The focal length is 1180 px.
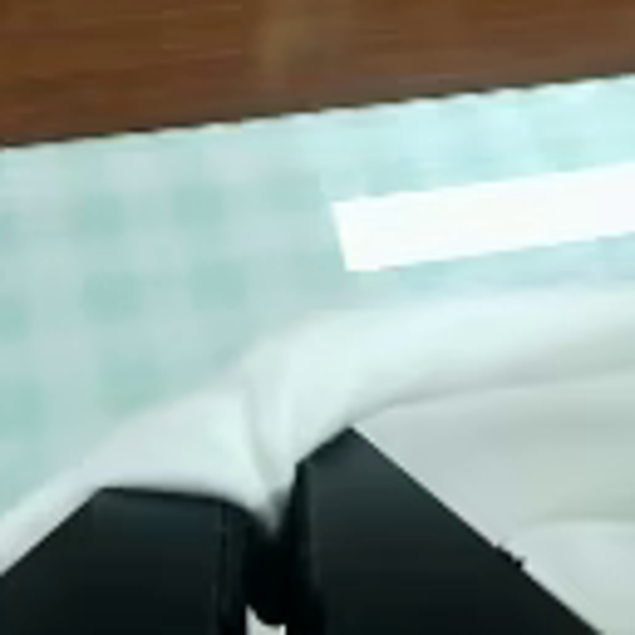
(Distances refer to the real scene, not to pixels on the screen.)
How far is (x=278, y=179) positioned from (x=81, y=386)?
0.236m

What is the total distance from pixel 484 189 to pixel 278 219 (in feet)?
0.552

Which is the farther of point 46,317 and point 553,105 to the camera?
point 553,105

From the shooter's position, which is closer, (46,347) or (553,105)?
(46,347)

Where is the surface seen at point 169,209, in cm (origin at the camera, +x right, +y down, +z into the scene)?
(-11.2, -8.2, 89.1)

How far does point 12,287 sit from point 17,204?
0.078m

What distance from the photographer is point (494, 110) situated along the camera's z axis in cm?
98.4

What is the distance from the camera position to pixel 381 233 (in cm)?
89.6

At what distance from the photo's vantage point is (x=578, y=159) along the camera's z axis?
3.153 ft

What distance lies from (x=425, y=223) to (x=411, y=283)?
0.059 metres

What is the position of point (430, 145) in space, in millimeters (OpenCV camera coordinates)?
(92, -140, 955)

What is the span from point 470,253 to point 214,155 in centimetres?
21.5

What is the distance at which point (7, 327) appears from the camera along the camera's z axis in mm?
815

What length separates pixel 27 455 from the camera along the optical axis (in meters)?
0.759

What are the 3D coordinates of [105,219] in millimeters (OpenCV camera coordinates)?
(-158, -74, 879)

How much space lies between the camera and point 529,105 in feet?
3.254

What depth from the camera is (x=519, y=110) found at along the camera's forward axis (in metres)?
0.986

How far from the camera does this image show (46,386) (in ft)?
2.591

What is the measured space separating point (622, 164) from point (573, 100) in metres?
0.077

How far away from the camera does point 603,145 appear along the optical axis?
0.973 m
